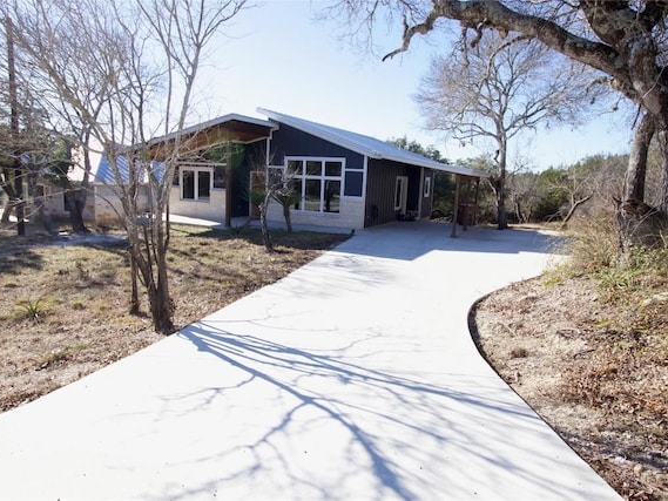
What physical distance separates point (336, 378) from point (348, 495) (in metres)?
1.34

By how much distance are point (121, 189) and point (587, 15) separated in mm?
5983

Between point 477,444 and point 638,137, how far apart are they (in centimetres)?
529

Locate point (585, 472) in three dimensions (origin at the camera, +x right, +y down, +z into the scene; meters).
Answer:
(1.37, 1.21, 2.41)

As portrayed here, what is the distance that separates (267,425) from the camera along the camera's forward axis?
2.80 m

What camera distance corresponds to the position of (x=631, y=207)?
5.56 m

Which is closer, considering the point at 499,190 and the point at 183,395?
the point at 183,395

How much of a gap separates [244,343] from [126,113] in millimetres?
2623

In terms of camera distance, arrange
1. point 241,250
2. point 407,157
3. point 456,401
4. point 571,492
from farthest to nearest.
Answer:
1. point 407,157
2. point 241,250
3. point 456,401
4. point 571,492

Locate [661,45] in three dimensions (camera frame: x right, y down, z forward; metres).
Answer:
(4.76, -2.99, 6.40)

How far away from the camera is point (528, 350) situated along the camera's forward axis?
426 centimetres

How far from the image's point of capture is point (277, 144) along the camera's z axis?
14.5 meters

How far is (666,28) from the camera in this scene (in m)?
6.16

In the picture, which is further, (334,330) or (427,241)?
(427,241)

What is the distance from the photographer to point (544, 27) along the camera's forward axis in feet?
19.3

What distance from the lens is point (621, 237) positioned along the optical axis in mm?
5503

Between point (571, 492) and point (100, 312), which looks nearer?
point (571, 492)

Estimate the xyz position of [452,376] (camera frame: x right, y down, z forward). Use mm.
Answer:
(985, 1043, 3646)

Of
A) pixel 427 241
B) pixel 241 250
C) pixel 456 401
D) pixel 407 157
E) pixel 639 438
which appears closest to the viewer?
pixel 639 438

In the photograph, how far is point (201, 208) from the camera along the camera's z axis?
16094 millimetres

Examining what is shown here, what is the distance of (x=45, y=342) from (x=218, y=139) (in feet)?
29.6

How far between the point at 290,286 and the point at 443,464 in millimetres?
4445

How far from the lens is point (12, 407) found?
3.07 m
